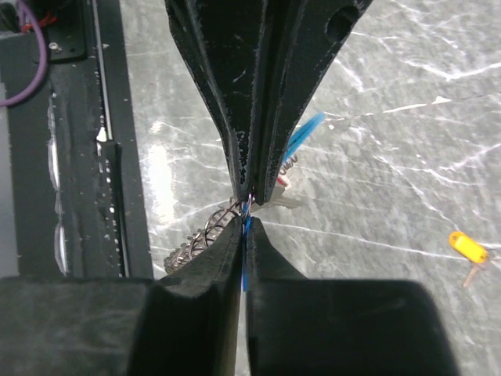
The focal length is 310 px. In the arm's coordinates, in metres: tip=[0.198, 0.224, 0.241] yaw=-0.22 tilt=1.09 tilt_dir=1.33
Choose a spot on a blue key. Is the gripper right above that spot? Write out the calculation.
Blue key: pixel (247, 223)
Going straight down, the gripper lands at: (245, 242)
Error right in the image ~ 0.001 m
Error up in the image ~ -0.002 m
Image right, in the arm's axes = (cos(yaw), sin(yaw)) = (cos(-0.22), sin(-0.22)) = (0.976, -0.218)
Image up, in the arm's axes = (-sin(yaw), cos(yaw)) = (0.218, 0.976)
Move = error right * image right + error up * image up = 0.001 * (0.976, -0.218) + (-0.002) * (0.218, 0.976) = (0.001, -0.002) m
Goal = tip + move = (0.198, 0.224) + (0.001, -0.002) = (0.199, 0.222) m
Distance to move = sqrt(0.001**2 + (-0.002)**2) = 0.002 m
Lined up (within 0.02 m)? 0.002 < 0.02, so yes
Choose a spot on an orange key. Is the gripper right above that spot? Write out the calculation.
Orange key: pixel (466, 246)
Going straight down, the gripper lands at: (245, 242)
Error right in the image ~ 0.277 m
Error up in the image ~ -0.004 m
Image right, in the arm's axes = (cos(yaw), sin(yaw)) = (cos(-0.22), sin(-0.22)) = (0.976, -0.218)
Image up, in the arm's axes = (-sin(yaw), cos(yaw)) = (0.218, 0.976)
Move = error right * image right + error up * image up = 0.277 * (0.976, -0.218) + (-0.004) * (0.218, 0.976) = (0.269, -0.064) m
Goal = tip + move = (0.198, 0.224) + (0.269, -0.064) = (0.467, 0.160) m
Distance to move = sqrt(0.269**2 + (-0.064)**2) = 0.277 m
Lined up (within 0.02 m)? 0.277 >= 0.02, so no
